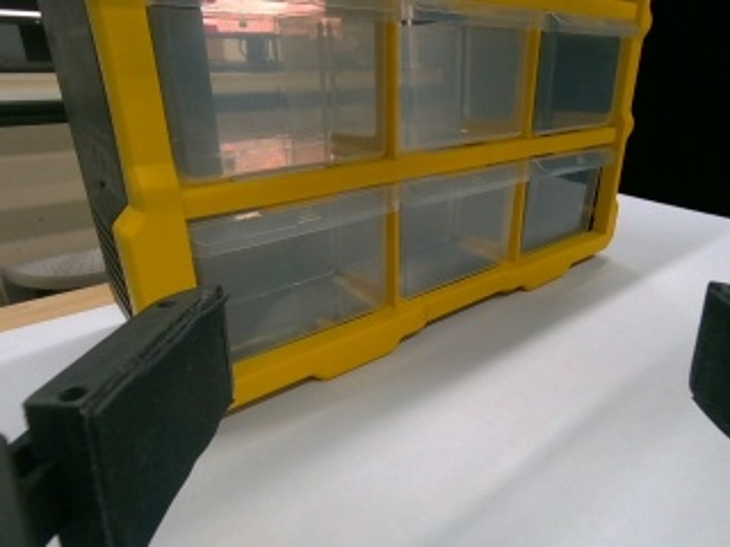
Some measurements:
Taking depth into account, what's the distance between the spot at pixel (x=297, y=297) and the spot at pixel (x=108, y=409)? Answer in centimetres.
21.5
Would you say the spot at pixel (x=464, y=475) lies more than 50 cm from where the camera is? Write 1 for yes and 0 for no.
0
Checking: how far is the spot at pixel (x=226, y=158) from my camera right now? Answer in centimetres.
22.5
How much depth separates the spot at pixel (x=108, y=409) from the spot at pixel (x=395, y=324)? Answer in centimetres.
24.5
